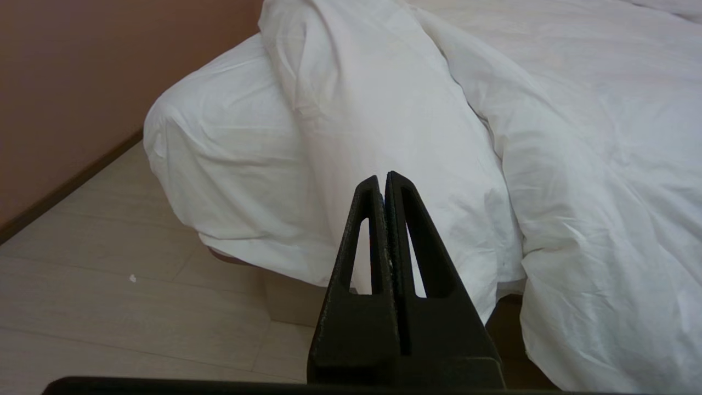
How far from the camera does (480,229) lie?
0.372 metres

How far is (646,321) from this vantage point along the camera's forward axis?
361 millimetres

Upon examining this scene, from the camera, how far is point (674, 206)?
0.433 metres

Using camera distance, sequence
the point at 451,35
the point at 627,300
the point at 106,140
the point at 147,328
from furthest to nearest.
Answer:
the point at 106,140 → the point at 147,328 → the point at 451,35 → the point at 627,300

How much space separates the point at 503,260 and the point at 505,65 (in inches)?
9.48

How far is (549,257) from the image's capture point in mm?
373

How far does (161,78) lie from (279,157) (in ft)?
4.946

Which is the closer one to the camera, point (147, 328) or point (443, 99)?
point (443, 99)

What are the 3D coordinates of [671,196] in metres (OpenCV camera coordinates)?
(0.388, -0.006, 0.435)

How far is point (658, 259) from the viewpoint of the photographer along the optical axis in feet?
1.167

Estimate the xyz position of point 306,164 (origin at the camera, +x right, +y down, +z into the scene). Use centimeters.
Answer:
(-6.7, -5.1, 49.1)

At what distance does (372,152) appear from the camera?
1.248ft

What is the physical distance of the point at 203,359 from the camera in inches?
30.78

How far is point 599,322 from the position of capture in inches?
14.36

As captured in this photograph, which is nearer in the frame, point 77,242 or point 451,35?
point 451,35

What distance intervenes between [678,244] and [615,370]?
18.2 centimetres

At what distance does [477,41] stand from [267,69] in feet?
1.002

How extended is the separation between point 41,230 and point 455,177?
4.238ft

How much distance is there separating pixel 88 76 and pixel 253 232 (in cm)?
115.8

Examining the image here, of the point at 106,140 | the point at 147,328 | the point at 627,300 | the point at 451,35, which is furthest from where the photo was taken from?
the point at 106,140

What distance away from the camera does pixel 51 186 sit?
1181 millimetres

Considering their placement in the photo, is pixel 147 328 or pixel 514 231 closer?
pixel 514 231

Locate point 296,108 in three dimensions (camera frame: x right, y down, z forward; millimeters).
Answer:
(-79, -126, 480)
